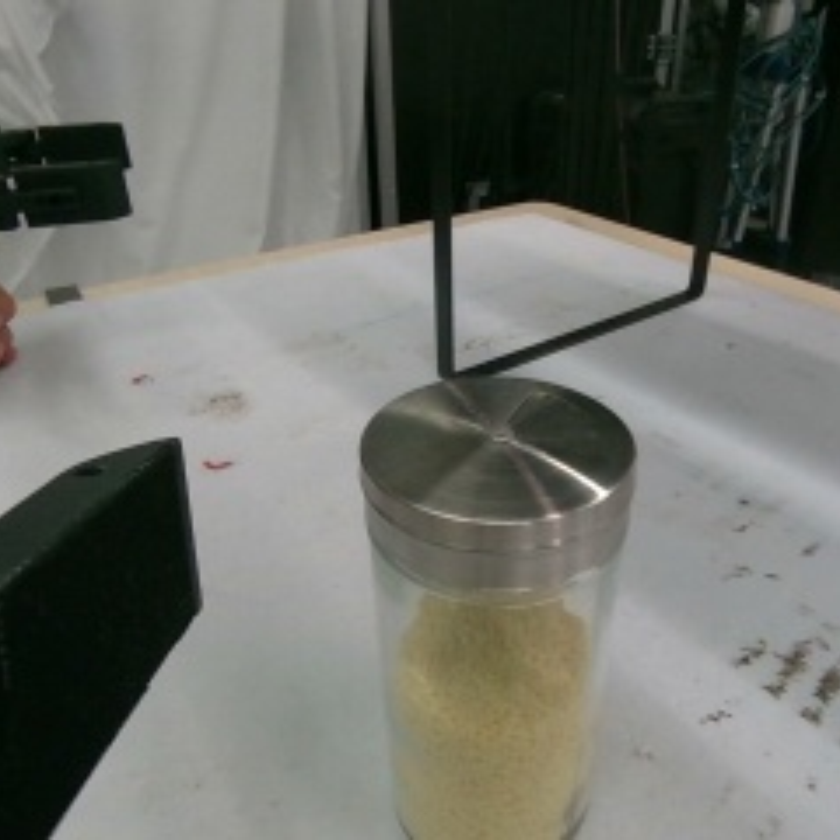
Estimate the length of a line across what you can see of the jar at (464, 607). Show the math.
Real size ≈ 4.2 cm
Opposite edges: (379, 607), (607, 607)
Size in the image = 607 − 379 = 228 px
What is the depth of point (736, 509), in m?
0.286
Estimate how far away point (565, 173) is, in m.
1.400
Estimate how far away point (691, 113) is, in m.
1.935
